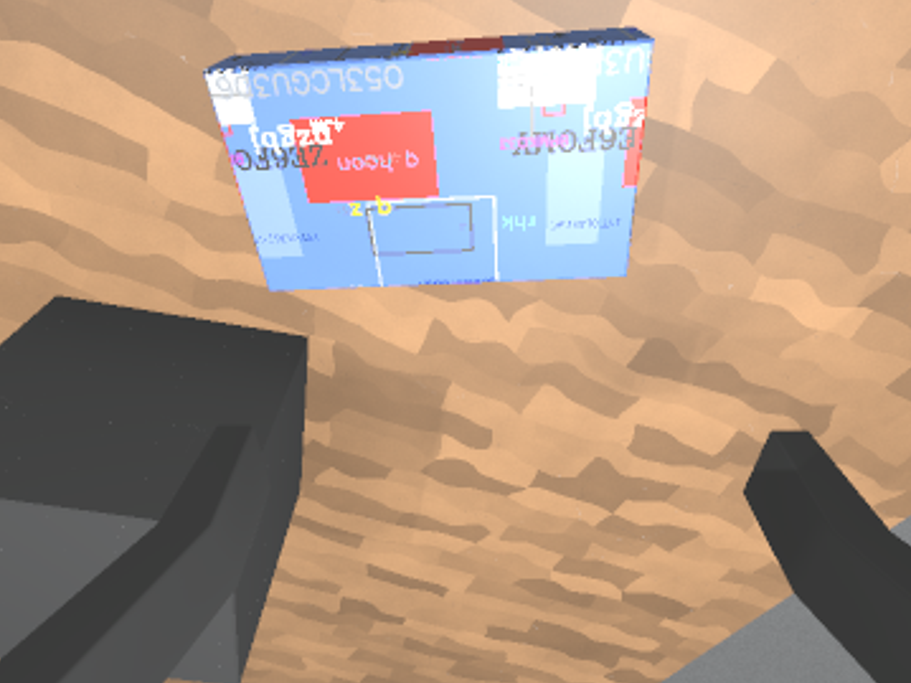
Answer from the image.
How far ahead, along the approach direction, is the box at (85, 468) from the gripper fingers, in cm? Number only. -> 2.9
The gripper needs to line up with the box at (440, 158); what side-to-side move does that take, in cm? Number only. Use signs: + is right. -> -1.5
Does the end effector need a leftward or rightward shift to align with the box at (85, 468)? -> left
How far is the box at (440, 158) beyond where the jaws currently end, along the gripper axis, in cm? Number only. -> 7.6
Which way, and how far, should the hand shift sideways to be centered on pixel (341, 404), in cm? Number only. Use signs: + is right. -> -5.9
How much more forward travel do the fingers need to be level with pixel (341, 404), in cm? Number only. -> 9.8
